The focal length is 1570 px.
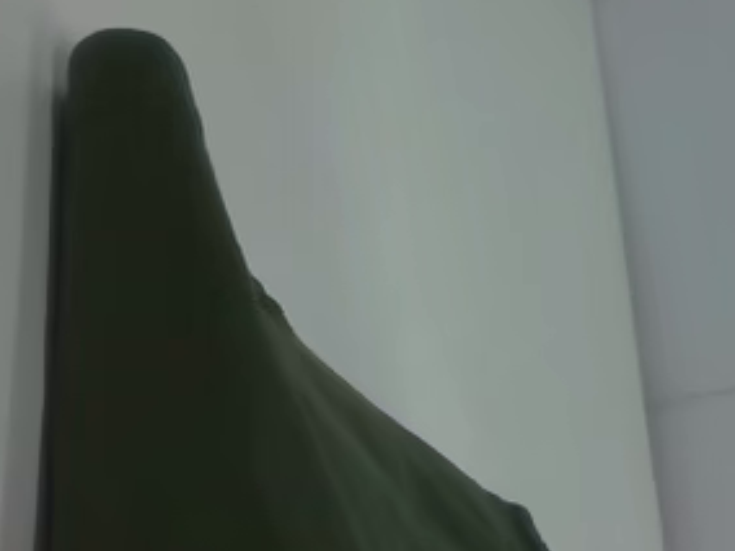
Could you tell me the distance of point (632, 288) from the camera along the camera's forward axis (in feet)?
3.48

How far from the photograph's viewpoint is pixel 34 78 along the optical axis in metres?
0.32

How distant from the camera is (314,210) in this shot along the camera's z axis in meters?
0.47

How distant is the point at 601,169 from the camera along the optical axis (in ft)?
3.46

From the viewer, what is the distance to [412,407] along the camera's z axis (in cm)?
51.6

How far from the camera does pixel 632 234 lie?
3.555ft

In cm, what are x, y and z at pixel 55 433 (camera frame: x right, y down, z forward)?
(-5.6, 2.9, 28.2)

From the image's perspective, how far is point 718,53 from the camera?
44.26 inches

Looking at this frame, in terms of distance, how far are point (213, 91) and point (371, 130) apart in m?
0.14

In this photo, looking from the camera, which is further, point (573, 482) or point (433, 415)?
point (573, 482)

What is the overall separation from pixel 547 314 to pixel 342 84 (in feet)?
0.92

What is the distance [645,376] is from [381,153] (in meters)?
0.52

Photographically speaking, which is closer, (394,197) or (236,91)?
(236,91)

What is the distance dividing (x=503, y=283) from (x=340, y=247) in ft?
0.72

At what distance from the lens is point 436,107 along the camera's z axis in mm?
647

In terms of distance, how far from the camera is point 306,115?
18.90 inches

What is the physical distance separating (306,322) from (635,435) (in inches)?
21.50

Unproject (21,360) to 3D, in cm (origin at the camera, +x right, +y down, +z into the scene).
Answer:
(-6.3, 1.6, 28.5)

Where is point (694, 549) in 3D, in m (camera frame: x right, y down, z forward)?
(0.196, 0.165, 0.956)

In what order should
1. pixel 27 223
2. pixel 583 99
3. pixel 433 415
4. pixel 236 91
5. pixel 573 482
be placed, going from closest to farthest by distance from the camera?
pixel 27 223
pixel 236 91
pixel 433 415
pixel 573 482
pixel 583 99

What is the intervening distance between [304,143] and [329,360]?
0.07m

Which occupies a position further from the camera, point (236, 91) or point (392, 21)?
point (392, 21)

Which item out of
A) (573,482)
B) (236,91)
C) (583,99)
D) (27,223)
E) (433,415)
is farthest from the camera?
(583,99)
